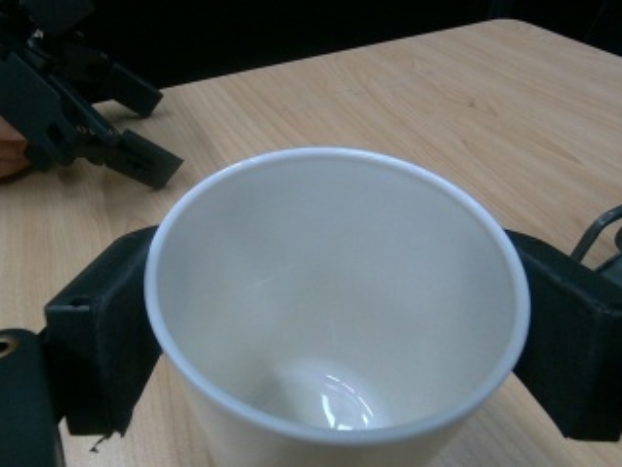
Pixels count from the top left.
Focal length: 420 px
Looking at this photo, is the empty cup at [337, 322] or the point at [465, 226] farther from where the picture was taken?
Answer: the empty cup at [337, 322]
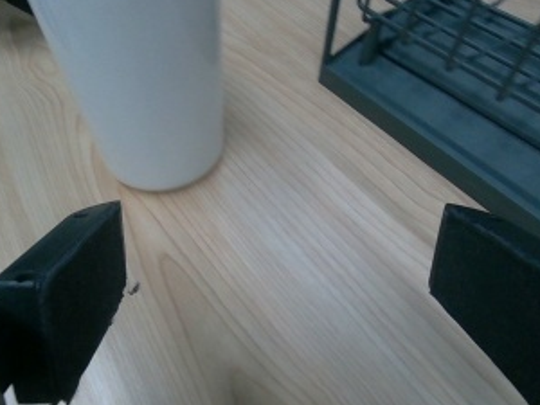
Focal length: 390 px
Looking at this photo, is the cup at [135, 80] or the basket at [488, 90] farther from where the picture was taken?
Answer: the basket
